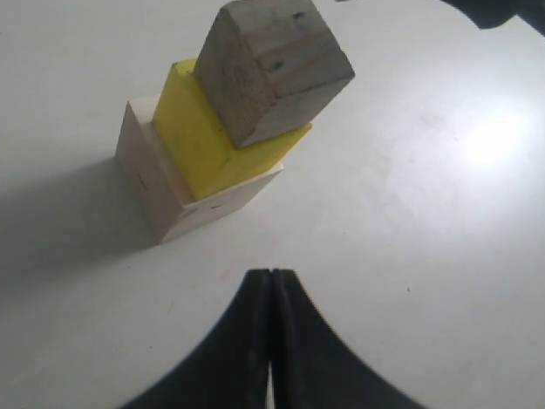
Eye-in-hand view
> Of the spot at <380, 95> and the spot at <173, 247>, which is a longer way from the camera?
the spot at <380, 95>
> For this image, determine the depth of the spot at <107, 355>. I need it in cm.
approx. 28.6 centimeters
> depth from camera for the spot at <262, 260>
I need it in cm.
approx. 35.6 centimeters
